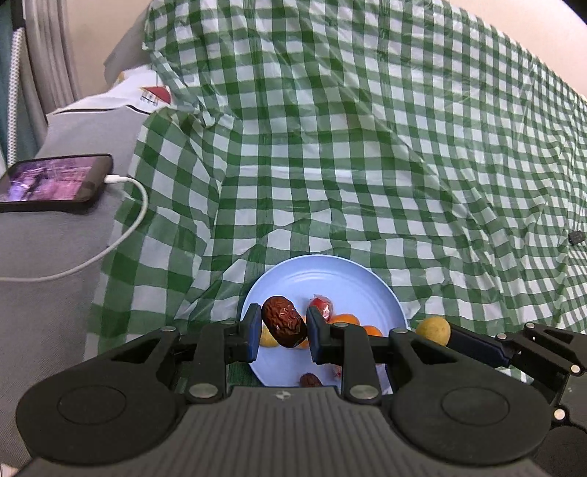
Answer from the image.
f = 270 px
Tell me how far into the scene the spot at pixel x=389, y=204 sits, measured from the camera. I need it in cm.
46.9 centimeters
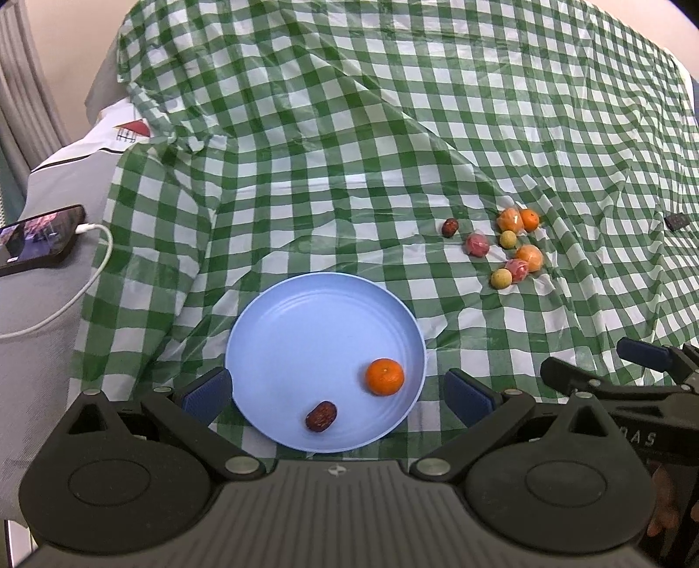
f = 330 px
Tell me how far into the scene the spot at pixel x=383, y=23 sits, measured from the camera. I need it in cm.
43.4 centimeters
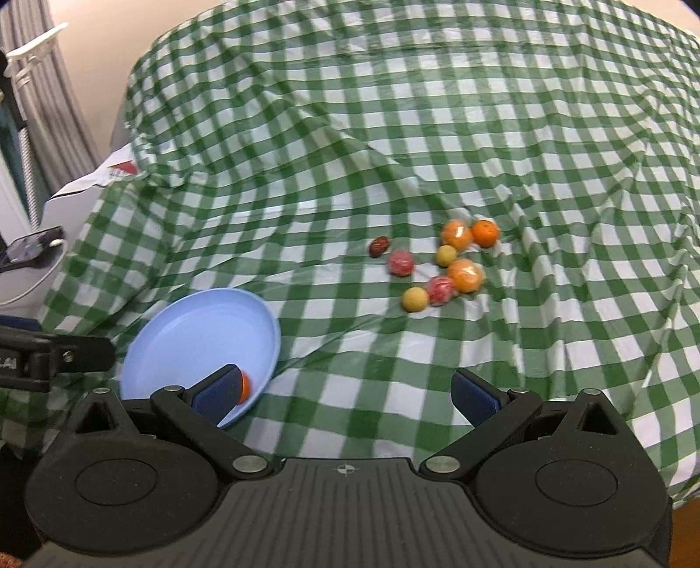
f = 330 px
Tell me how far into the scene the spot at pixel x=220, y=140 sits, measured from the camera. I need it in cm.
55.3 centimeters
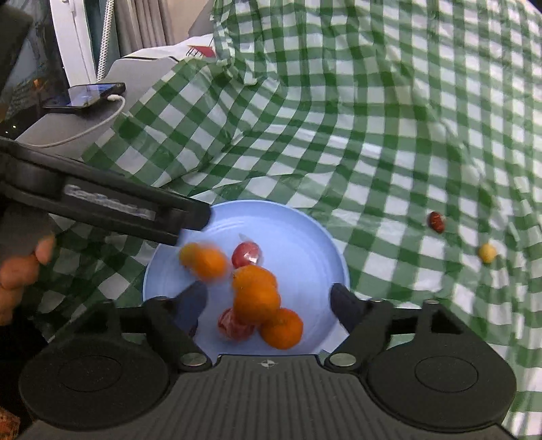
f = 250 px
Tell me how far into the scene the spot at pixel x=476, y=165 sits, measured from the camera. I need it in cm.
28.4 centimeters
